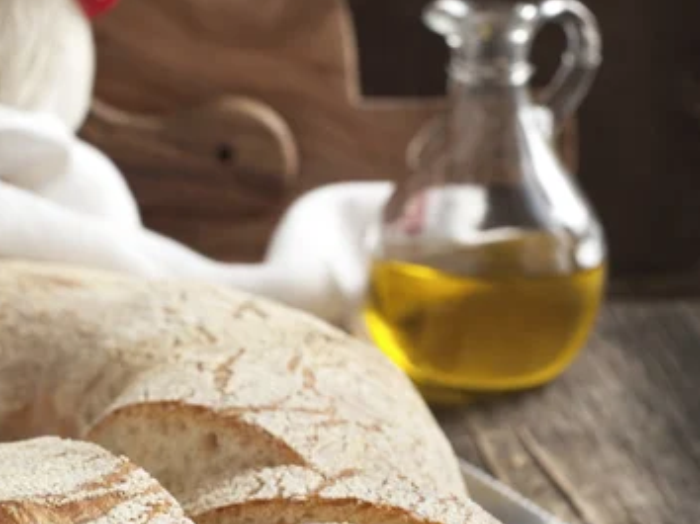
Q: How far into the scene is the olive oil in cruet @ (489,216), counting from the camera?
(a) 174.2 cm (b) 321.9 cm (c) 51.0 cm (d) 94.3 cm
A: d
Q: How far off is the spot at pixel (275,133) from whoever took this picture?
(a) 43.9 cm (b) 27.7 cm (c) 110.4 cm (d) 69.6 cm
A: c
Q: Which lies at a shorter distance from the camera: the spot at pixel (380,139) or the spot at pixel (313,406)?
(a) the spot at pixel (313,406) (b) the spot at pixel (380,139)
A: a
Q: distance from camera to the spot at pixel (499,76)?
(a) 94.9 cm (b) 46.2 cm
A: a
